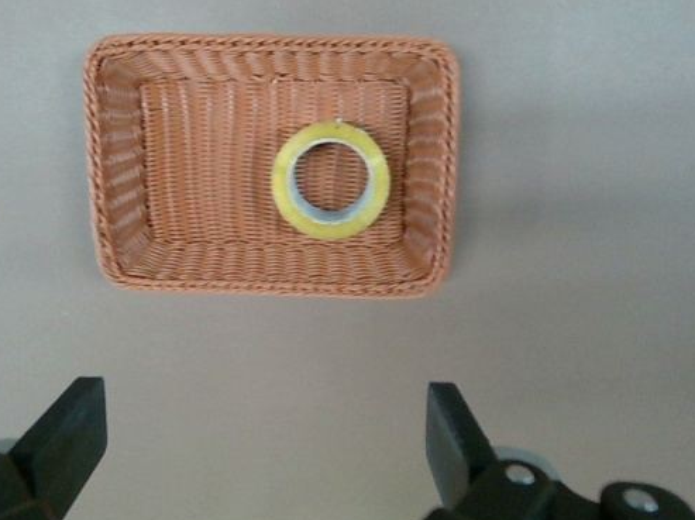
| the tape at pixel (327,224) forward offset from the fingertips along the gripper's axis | 14.5in |
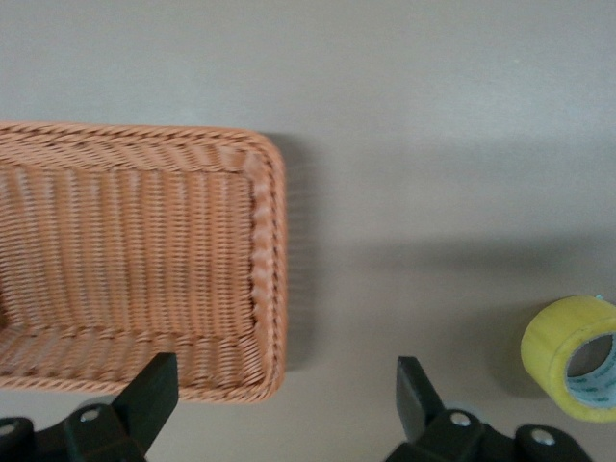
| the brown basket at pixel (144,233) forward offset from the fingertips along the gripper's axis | 8.3in |
